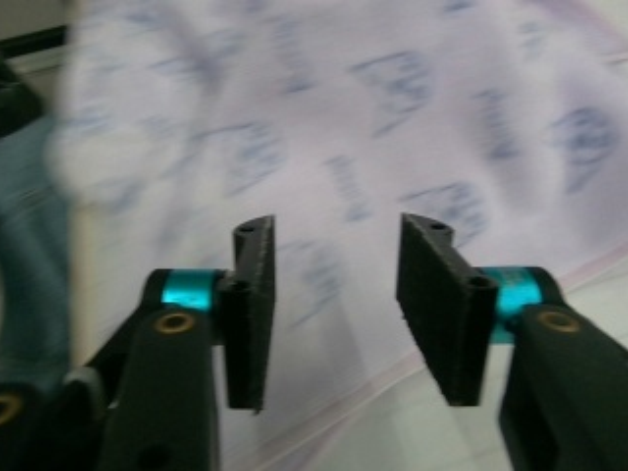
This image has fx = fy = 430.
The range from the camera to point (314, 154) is 19.2 centimetres.
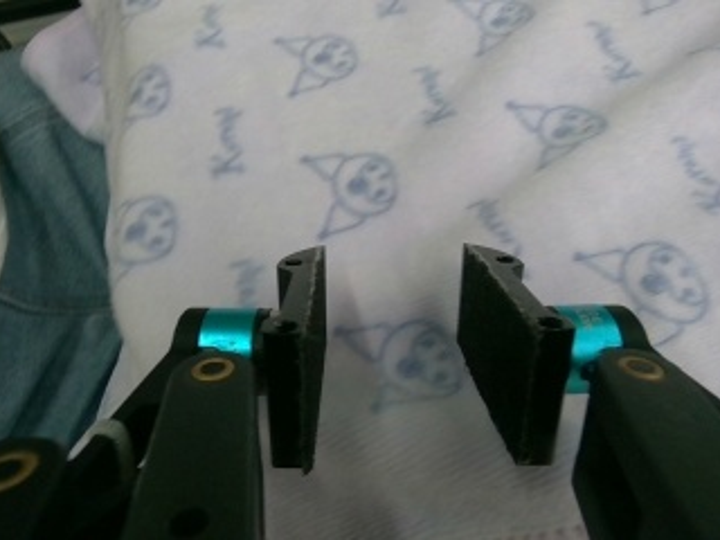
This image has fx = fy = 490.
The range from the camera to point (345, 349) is 14.2 centimetres.
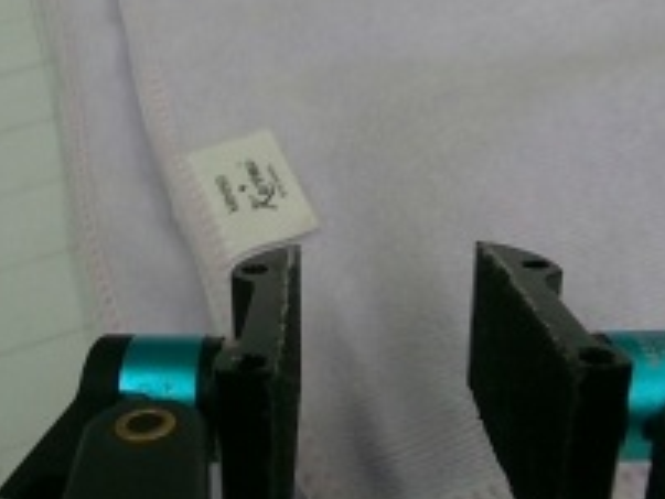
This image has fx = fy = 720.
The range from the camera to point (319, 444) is 12.1 centimetres.
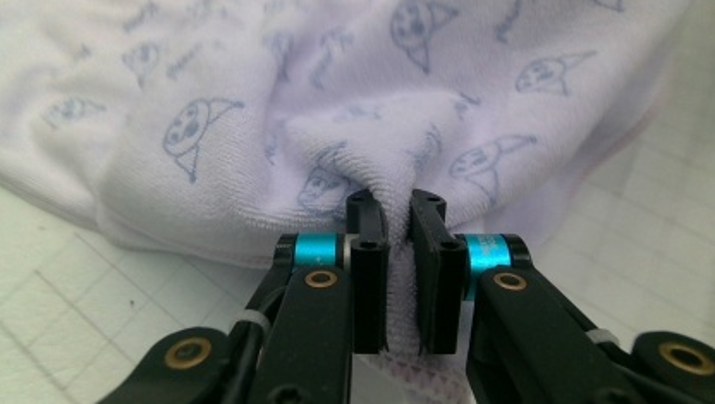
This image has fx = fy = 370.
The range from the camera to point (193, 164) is 12.1 centimetres.
